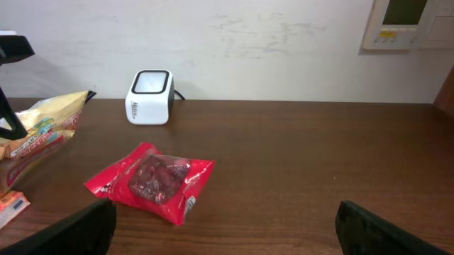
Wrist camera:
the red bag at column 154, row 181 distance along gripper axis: 16.3 centimetres
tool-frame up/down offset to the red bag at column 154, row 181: Down: 11.3 centimetres
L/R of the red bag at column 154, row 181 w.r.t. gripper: Left
